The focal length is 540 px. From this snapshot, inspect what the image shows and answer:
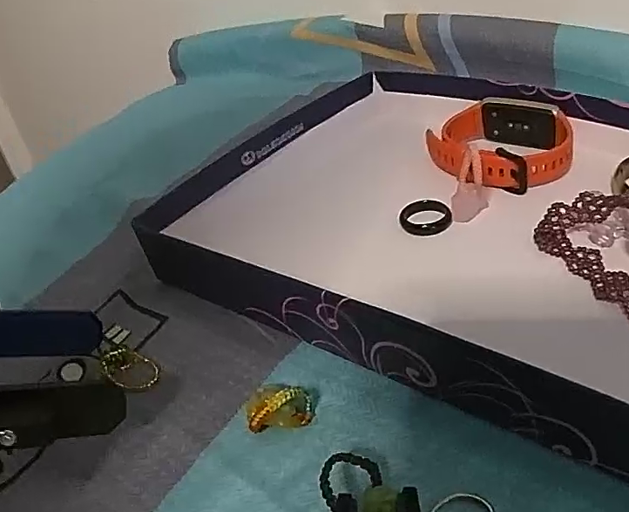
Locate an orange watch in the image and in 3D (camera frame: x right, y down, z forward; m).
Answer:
(500, 131), at (0.095, -0.069, 0.267)

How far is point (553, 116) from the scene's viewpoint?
0.243 metres

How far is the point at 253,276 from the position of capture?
0.178 meters

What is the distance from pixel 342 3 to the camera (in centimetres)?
43.6

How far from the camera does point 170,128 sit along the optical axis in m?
0.427

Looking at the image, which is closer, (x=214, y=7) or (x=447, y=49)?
(x=447, y=49)

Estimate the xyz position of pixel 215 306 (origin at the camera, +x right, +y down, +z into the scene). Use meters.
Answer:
(-0.040, 0.020, 0.214)

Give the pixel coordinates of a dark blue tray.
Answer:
(507, 385)

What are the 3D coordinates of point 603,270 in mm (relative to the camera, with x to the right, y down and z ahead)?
(103, 1, 173)

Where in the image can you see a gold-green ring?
(130, 370)

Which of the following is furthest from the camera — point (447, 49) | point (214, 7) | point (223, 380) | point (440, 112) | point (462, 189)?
point (214, 7)

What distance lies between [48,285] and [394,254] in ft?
0.618

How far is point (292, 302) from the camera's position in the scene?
171 mm

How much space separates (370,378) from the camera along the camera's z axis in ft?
0.538

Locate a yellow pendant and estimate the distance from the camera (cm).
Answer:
(276, 408), 15.2 cm

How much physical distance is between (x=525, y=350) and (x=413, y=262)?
61 mm

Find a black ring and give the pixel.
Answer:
(422, 216)

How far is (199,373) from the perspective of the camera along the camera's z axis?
18.5 cm

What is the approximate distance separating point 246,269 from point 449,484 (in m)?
0.095

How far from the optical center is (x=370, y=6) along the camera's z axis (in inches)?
16.49

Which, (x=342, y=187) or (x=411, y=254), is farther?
(x=342, y=187)

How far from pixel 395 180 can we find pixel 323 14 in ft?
0.903

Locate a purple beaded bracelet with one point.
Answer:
(604, 262)
